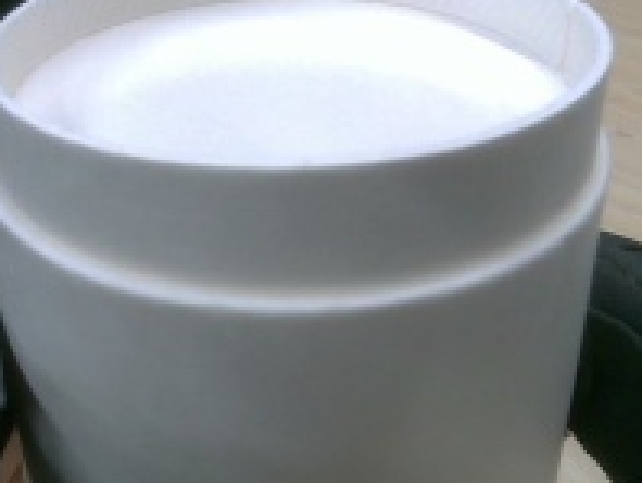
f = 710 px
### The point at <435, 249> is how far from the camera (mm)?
56 millimetres

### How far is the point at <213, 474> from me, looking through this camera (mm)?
63 millimetres

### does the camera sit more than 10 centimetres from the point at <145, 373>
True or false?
false

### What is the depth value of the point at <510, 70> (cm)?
7.8 centimetres

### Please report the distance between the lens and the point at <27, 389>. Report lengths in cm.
6.9 centimetres

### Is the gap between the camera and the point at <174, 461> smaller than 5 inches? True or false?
true

